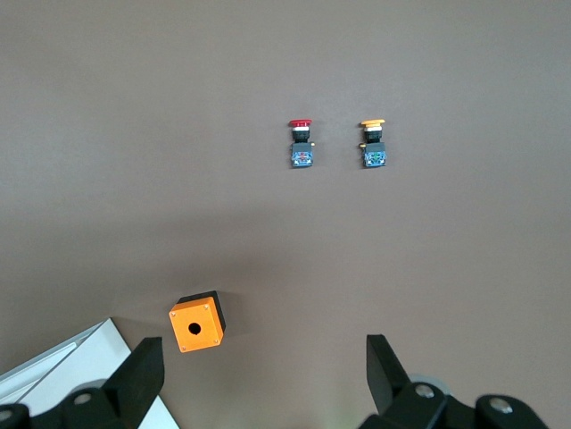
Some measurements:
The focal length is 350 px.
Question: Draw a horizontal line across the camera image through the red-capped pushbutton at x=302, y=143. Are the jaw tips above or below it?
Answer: below

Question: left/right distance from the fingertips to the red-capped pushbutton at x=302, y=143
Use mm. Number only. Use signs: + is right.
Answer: +38

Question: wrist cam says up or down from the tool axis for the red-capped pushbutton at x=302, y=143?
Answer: up

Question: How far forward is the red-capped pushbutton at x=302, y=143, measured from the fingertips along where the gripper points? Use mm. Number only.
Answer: 423

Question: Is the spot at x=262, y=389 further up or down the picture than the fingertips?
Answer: down

